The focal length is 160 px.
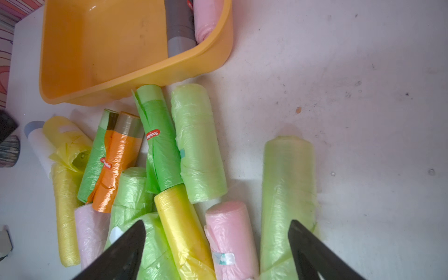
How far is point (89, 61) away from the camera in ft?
1.134

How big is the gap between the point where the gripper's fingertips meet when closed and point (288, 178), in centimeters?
9.3

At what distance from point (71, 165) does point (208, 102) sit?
271 millimetres

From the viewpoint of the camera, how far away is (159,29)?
282 mm

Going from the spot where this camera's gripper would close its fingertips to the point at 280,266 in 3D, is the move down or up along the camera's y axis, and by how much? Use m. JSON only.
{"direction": "down", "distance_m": 0.058}

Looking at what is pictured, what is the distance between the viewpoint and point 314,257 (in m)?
0.073

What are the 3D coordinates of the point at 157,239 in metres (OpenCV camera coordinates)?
(-0.076, 0.121, 0.205)

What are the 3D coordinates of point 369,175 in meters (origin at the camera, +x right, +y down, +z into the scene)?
(0.161, 0.035, 0.164)

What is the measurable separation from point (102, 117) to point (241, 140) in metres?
0.234

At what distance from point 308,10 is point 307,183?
7.89 inches

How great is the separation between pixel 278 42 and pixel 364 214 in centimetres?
21.2

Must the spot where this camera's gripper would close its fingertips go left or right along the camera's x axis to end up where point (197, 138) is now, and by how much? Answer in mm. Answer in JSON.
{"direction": "left", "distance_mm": 23}

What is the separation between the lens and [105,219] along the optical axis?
0.259 m

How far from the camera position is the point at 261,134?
0.207 m

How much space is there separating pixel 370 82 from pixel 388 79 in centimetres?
1.5

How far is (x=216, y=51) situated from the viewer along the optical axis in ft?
0.605

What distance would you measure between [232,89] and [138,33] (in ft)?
0.731

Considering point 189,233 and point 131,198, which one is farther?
point 131,198

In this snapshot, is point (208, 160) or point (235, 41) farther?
point (235, 41)

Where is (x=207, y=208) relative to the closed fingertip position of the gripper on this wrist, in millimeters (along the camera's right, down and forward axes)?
(-14, 40, 129)

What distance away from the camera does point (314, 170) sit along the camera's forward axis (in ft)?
0.524

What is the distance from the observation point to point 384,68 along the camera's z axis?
168 millimetres

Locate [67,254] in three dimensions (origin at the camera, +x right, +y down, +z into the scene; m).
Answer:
(-0.244, 0.177, 0.259)

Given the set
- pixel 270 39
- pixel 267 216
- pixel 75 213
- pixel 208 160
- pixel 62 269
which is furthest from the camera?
pixel 62 269

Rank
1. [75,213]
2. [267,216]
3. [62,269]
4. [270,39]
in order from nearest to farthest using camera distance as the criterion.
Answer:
[267,216]
[270,39]
[75,213]
[62,269]

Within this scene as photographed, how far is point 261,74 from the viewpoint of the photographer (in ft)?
0.700

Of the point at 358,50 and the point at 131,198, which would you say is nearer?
the point at 358,50
